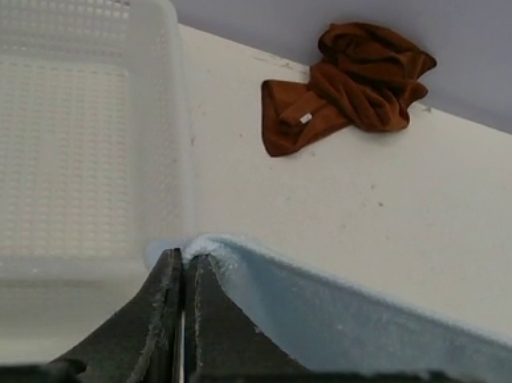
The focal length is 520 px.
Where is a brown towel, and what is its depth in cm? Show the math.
Pixel: (362, 85)
Endpoints: (332, 24), (354, 125)
Size in the image = √((354 - 332)² + (125 - 24)²) = 103 px
Actual size ≈ 14.2 cm
Distance from the camera = focal length · actual size / size in the image = 520 · 14.2 / 103 = 71.7 cm
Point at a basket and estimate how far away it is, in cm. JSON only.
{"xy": [29, 158], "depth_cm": 55.7}
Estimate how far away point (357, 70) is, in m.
0.702
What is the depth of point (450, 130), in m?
0.778
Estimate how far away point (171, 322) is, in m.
0.095
